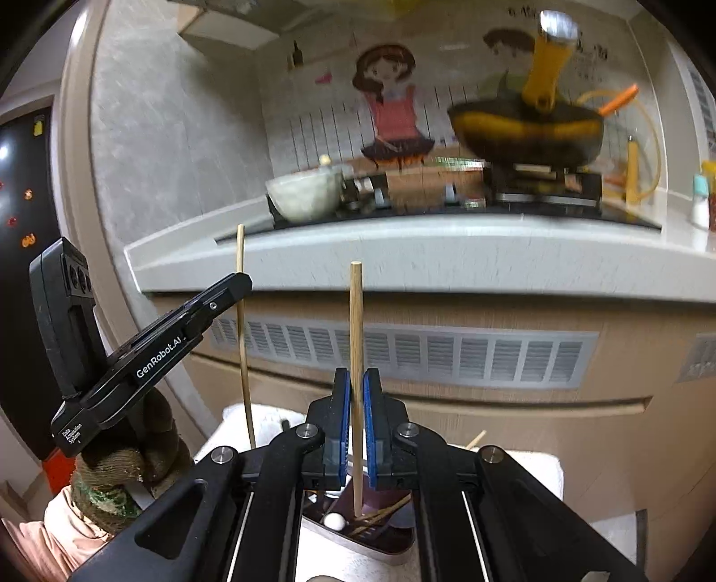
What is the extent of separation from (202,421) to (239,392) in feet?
0.850

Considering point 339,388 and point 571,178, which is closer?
point 339,388

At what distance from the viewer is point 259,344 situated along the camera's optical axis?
411mm

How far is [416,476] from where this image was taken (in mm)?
65

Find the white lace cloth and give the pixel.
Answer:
(536, 465)

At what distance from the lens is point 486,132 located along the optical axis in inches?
12.52

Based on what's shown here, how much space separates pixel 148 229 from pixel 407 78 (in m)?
0.787

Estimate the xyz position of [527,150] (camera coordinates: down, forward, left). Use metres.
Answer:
(-0.224, 0.301, -0.249)

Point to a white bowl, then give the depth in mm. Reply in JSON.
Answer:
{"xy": [304, 196], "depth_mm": 351}

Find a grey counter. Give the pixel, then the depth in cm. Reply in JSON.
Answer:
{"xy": [447, 263], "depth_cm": 22.4}

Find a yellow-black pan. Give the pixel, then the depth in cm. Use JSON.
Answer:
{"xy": [528, 125], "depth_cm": 26.5}

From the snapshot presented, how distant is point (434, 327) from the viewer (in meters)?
0.284

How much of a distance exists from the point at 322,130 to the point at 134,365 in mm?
867

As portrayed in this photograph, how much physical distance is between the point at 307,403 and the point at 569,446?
43.6 cm

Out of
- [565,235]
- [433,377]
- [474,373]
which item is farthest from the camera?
[433,377]

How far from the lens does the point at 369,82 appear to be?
62.3 cm

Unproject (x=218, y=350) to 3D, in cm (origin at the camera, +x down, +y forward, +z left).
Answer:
(9.0, 47.7, 26.6)

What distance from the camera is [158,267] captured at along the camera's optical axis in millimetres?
401

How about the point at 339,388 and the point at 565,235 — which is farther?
the point at 565,235

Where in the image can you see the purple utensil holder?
(385, 544)

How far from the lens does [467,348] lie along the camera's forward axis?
280 mm

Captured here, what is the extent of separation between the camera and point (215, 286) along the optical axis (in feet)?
0.595
